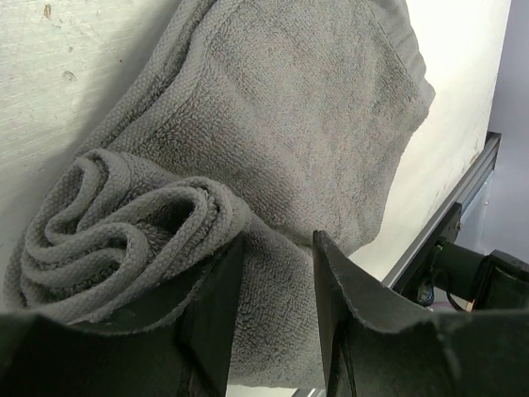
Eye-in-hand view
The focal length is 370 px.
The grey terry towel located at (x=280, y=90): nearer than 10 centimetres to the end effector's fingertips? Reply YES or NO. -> YES.
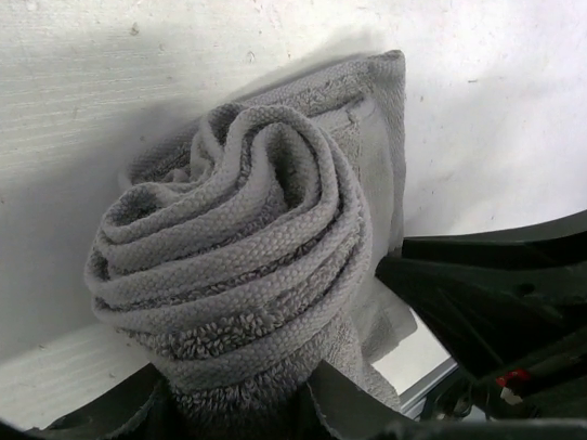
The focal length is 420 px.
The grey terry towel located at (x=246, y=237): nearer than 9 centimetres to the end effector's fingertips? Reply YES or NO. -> YES.
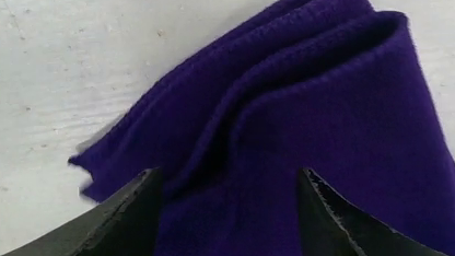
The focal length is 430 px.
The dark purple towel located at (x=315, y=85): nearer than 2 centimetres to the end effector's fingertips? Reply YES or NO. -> NO.
